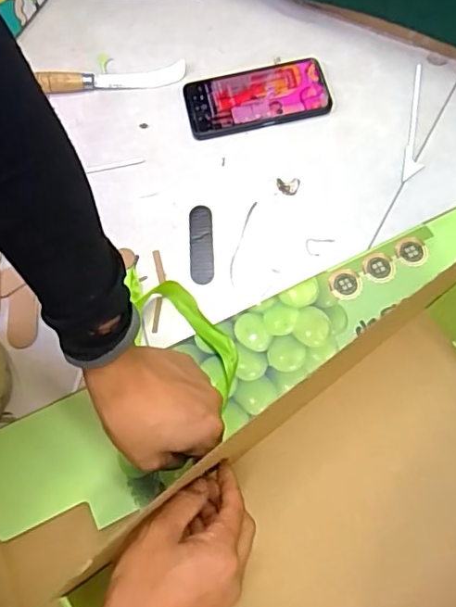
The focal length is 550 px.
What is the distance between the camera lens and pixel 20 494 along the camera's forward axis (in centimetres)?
49.9

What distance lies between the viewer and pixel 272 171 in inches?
23.56

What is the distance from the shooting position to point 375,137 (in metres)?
0.611

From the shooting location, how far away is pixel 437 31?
605 millimetres

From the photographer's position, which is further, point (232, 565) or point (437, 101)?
point (437, 101)

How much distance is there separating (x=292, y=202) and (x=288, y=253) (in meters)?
0.061

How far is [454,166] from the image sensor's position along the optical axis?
0.602 meters

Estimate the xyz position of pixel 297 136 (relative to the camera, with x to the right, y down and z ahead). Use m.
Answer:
(0.079, -0.190, 0.610)

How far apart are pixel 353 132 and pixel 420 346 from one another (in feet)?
0.822

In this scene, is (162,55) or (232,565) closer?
(232,565)

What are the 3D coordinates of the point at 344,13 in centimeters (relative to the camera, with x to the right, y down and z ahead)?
(14.2, -35.3, 64.0)

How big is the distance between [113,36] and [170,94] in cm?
11.5

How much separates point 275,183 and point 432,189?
16.8 centimetres

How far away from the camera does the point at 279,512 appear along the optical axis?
503mm

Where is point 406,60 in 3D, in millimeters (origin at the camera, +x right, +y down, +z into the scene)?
(214, -292, 640)

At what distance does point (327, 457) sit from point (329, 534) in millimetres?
62

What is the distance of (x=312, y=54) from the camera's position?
25.16 inches

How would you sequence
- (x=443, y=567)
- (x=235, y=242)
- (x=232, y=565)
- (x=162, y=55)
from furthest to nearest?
(x=162, y=55) > (x=235, y=242) > (x=443, y=567) > (x=232, y=565)

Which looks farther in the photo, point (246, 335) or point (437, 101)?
point (437, 101)

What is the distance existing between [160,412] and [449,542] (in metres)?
0.295

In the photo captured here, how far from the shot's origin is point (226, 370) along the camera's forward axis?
53.3 cm

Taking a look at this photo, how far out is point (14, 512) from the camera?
19.42 inches

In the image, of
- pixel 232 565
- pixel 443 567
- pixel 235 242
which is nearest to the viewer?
pixel 232 565
